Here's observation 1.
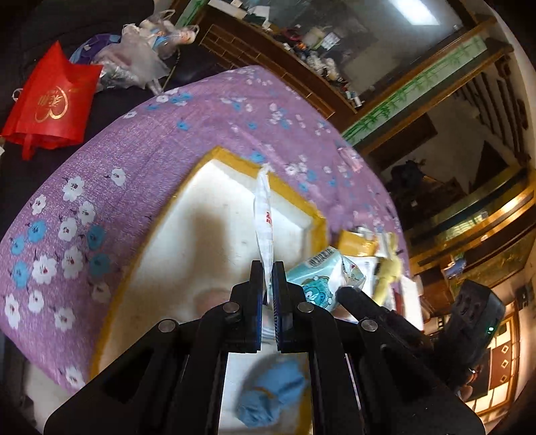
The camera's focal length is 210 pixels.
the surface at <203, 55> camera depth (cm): 86.9
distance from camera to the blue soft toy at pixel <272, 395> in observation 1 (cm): 12.2
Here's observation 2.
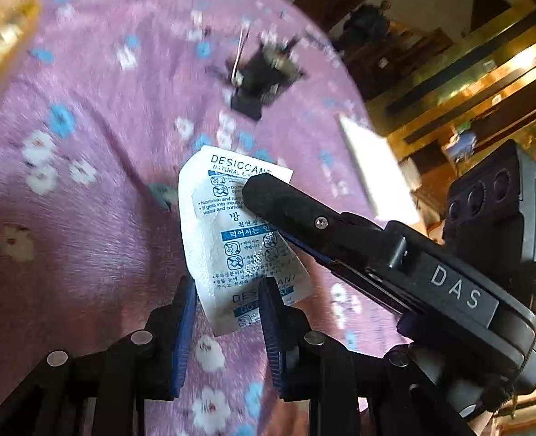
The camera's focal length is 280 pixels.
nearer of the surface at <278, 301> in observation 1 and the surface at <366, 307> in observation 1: surface at <278, 301> in observation 1
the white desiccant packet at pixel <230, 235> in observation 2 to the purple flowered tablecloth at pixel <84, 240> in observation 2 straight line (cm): 8.3
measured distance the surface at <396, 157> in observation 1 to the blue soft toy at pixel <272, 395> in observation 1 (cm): 533.1
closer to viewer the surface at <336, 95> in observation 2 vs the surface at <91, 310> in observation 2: surface at <91, 310> in observation 2
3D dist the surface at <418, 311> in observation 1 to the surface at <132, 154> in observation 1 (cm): 81.0
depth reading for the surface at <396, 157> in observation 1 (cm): 409.0
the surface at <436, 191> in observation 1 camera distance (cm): 272.7
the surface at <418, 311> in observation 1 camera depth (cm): 49.2
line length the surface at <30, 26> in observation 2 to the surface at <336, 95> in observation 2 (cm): 50.8
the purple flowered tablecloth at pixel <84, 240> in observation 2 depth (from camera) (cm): 13.1
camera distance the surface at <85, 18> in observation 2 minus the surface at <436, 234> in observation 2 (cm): -291.7
